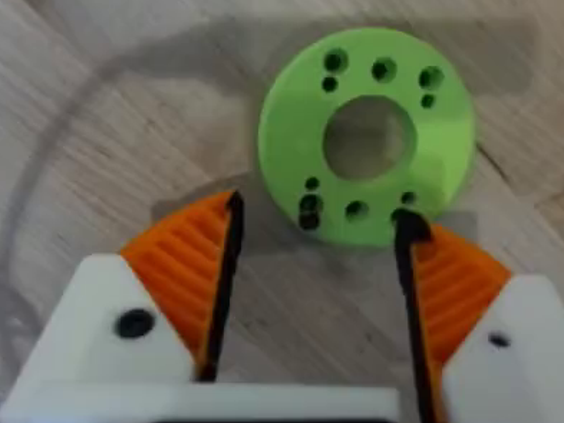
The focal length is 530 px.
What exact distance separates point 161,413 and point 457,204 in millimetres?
164

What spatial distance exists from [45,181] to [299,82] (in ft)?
0.369

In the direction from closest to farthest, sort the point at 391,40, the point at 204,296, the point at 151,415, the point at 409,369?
the point at 151,415
the point at 204,296
the point at 391,40
the point at 409,369

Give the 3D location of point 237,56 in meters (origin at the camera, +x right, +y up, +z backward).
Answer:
(-0.018, 0.063, -0.213)

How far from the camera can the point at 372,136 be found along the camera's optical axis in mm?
221

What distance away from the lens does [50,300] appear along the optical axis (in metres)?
0.234

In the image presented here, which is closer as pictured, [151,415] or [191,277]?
[151,415]

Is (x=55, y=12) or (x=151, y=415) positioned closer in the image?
(x=151, y=415)

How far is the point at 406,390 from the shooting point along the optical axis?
25.5cm

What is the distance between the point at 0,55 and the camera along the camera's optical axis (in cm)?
20.8

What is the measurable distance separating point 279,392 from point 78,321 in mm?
68

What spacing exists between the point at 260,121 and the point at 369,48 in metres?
0.050

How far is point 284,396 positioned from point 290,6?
15.5cm

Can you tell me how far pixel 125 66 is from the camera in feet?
0.693

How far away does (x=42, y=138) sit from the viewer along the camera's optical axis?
217 millimetres

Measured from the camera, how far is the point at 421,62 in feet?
0.648

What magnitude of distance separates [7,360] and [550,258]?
25.0 cm

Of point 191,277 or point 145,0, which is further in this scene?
point 145,0

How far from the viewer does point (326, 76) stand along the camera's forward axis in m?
0.198

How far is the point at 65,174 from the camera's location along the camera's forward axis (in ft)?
0.724

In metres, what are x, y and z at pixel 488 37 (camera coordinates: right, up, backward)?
(0.088, 0.074, -0.216)

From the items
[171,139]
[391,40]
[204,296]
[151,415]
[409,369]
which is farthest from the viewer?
[409,369]

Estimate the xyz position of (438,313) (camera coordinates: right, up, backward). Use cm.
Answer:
(4.8, -3.1, -16.0)
